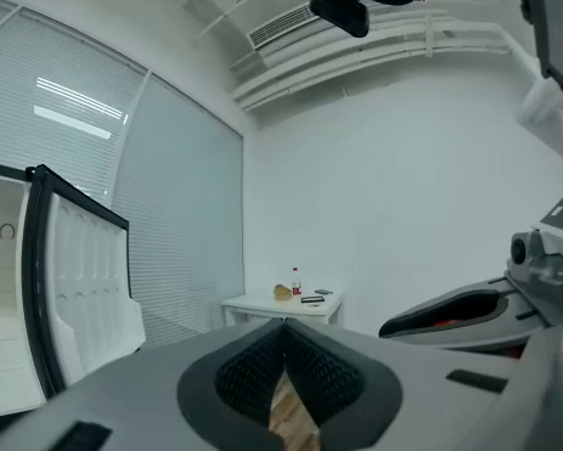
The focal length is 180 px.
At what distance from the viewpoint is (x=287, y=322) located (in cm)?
10.4

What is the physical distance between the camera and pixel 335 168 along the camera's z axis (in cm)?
154.4

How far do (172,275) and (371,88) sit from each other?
2328 millimetres

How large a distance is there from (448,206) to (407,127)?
2.442 ft

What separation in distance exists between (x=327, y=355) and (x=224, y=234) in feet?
4.78

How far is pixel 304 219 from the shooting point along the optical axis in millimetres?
1601

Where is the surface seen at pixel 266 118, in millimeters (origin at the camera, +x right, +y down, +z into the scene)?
(-172, -1281, 2002)

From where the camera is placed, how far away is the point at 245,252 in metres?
1.59

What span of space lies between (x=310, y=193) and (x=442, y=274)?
1.25 metres

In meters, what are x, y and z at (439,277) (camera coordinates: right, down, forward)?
(1.177, 0.387, 1.088)

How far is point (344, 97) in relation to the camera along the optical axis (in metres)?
1.57

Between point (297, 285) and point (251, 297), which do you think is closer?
point (297, 285)

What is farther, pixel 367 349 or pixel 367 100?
pixel 367 100

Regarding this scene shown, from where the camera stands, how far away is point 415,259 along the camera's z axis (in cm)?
118.8

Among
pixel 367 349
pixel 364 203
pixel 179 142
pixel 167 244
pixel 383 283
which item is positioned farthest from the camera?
pixel 364 203

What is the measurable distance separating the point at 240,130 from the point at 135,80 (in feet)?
3.49

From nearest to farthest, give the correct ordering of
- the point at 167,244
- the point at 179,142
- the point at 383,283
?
the point at 167,244, the point at 179,142, the point at 383,283

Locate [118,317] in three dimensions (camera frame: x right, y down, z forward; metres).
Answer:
(-0.466, 0.265, 0.385)

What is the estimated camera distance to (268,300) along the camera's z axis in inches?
48.74

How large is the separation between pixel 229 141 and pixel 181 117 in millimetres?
522

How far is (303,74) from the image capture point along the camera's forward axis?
142.2cm

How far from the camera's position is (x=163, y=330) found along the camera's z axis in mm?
869

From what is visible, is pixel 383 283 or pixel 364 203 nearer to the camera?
pixel 383 283
